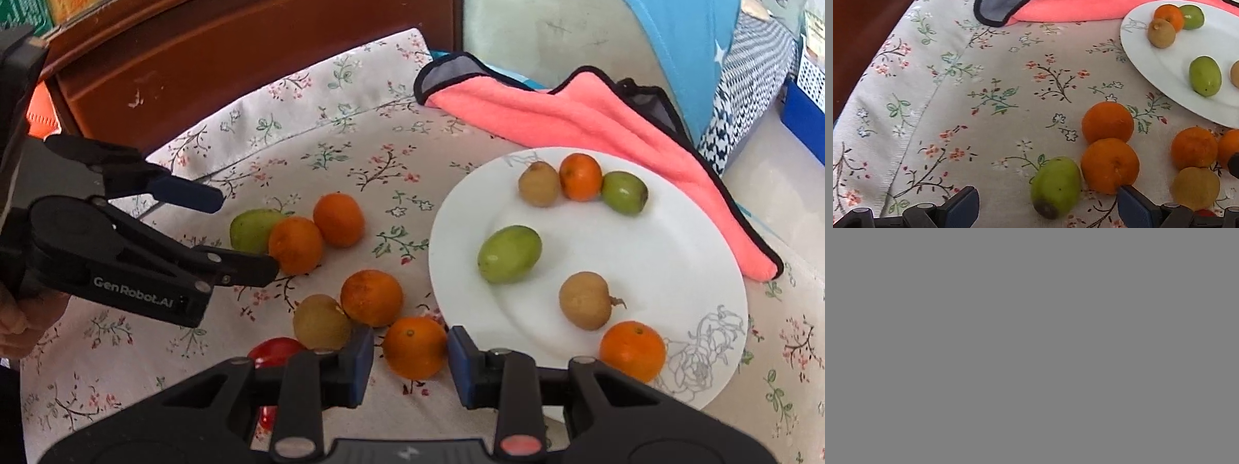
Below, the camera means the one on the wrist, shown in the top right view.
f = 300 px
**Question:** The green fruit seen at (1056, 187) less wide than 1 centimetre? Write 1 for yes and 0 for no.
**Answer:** 0

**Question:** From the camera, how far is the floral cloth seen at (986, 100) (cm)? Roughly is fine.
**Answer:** Around 23 centimetres.

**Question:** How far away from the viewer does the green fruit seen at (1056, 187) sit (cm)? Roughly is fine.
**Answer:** Around 15 centimetres.

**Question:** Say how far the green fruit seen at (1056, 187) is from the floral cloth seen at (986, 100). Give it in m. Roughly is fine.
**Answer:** Around 0.11 metres.

